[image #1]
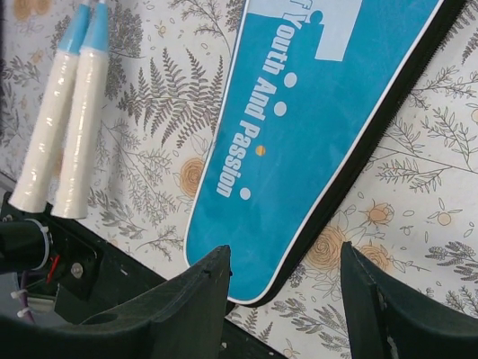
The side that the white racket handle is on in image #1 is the left.
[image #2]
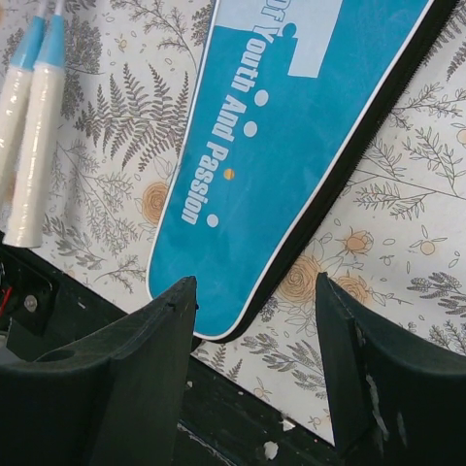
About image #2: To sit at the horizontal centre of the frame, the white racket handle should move right.
